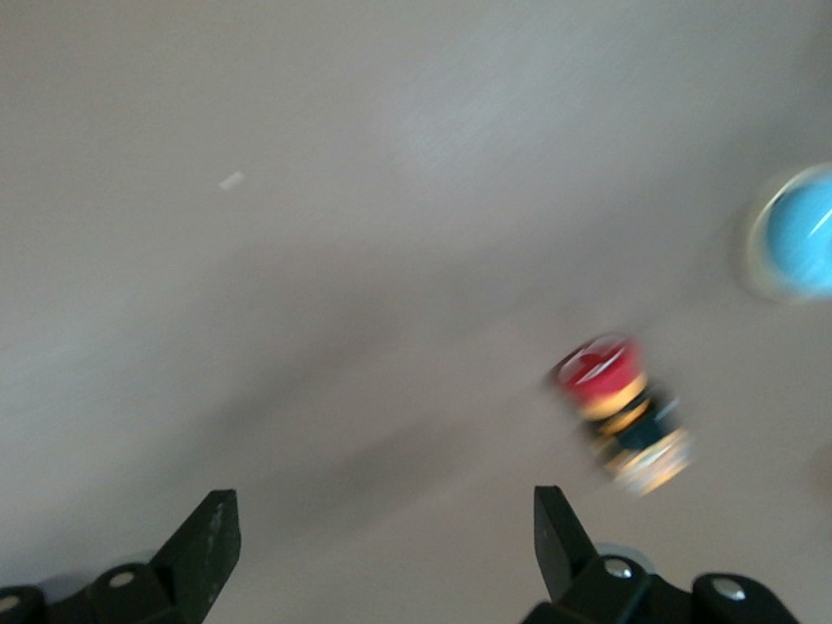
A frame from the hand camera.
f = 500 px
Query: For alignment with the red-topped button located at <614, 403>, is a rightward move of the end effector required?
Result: yes
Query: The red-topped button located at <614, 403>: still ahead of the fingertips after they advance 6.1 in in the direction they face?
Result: no
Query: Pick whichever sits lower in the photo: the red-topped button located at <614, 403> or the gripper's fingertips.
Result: the gripper's fingertips
